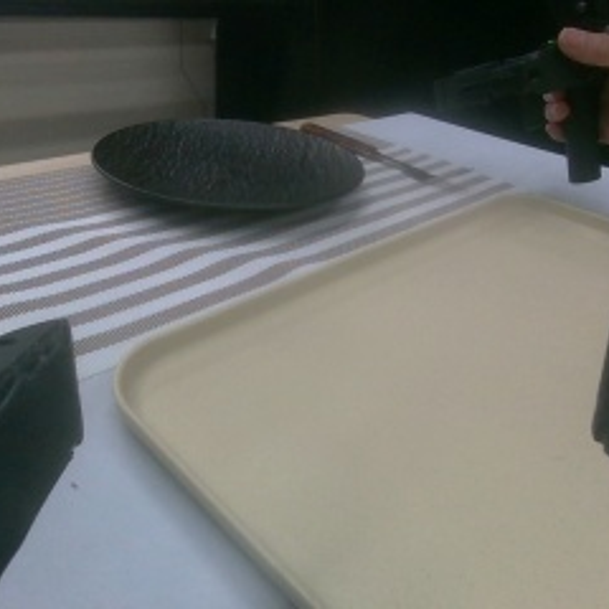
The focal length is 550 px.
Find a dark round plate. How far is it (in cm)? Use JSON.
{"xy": [204, 161], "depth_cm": 45.8}
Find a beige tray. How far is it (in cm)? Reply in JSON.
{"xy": [366, 407], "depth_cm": 23.1}
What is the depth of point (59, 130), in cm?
152.6
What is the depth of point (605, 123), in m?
0.417
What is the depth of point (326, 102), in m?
1.537
